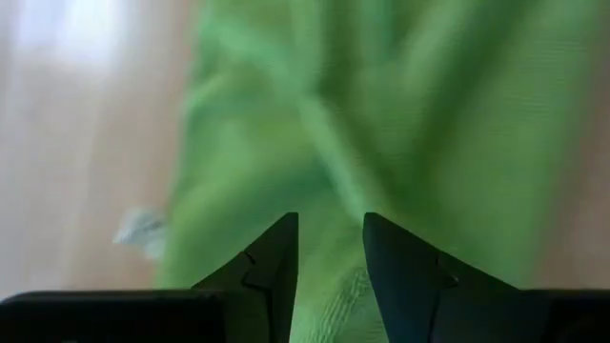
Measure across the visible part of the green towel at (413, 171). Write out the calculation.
Real size ≈ 19.7 cm
Edges: (179, 171), (562, 171)
Size in the image = 562 - 179 = 383 px
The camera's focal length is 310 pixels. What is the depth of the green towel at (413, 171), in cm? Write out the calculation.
Depth = focal length · real size / size in the image = 310 · 19.7 / 383 = 15.9 cm
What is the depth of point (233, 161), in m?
0.173
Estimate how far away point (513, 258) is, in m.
0.139
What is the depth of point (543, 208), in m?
0.137
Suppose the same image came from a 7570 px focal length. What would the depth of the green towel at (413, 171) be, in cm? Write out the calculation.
Depth = focal length · real size / size in the image = 7570 · 19.7 / 383 = 389.4 cm
